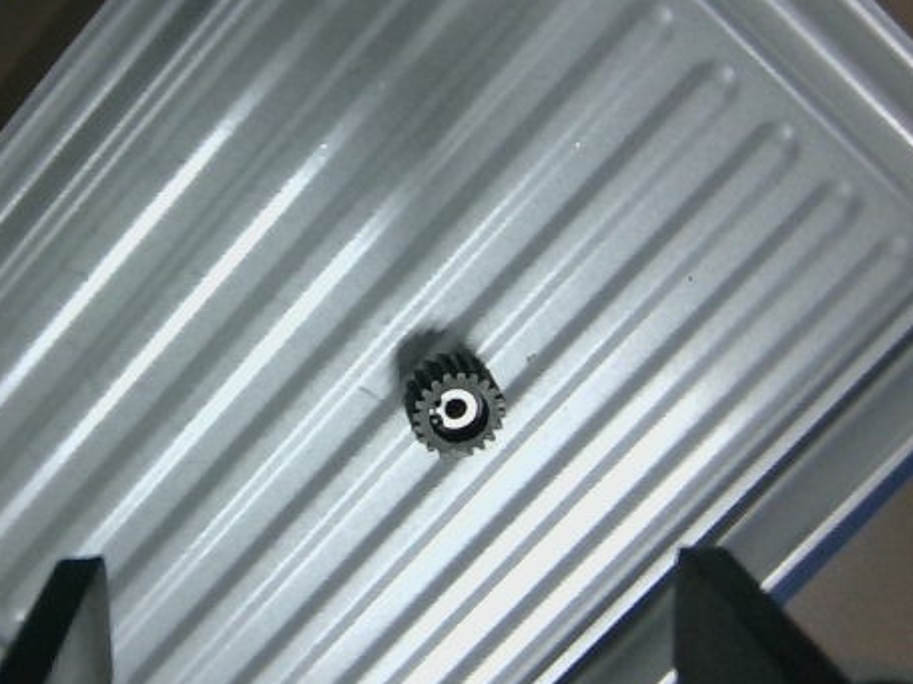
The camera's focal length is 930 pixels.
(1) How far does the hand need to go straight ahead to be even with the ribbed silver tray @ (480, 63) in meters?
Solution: 0.051 meters.
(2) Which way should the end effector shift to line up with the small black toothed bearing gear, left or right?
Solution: Right.
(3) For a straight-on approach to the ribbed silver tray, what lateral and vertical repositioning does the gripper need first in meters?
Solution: Right: 0.023 meters; up: 0.093 meters.
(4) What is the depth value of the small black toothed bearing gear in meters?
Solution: 0.208 meters.
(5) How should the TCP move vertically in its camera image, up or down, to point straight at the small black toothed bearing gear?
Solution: Up.
